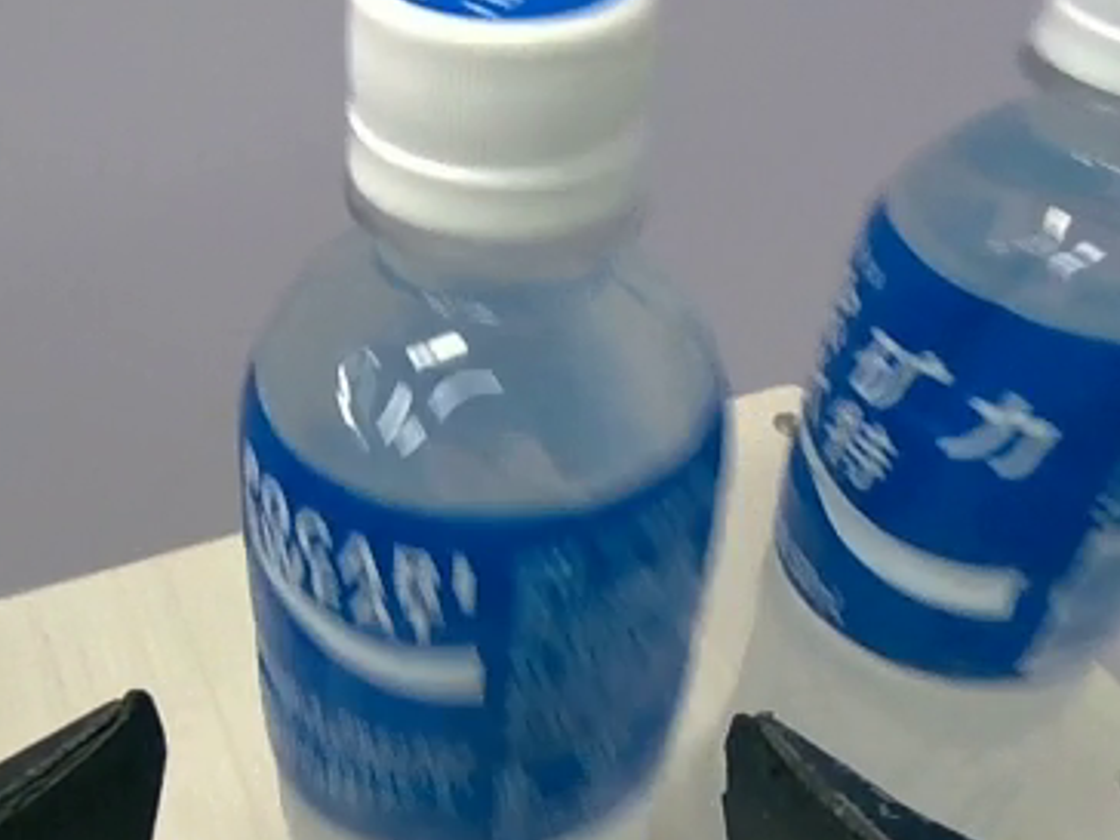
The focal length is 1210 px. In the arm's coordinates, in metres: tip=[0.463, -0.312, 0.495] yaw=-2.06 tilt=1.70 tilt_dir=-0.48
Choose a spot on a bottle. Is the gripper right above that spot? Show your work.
Bottle: at (481, 413)
Spot straight below the gripper: (440, 735)
Error right in the image ≈ 0.002 m
Error up in the image ≈ 0.013 m
Image right, in the arm's axes = (cos(yaw), sin(yaw)) = (cos(-2.06), sin(-2.06)) = (-0.470, -0.883)
Image up, in the arm's axes = (-sin(yaw), cos(yaw)) = (0.883, -0.470)
Move = error right × image right + error up × image up = 0.002 × (-0.470, -0.883) + 0.013 × (0.883, -0.470) = (0.011, -0.008) m
Goal = tip + move = (0.463, -0.312) + (0.011, -0.008) = (0.474, -0.320) m
Distance to move = √(0.011² + (-0.008)²) = 0.014 m
Lined up (within 0.02 m)? 0.014 < 0.02, so yes
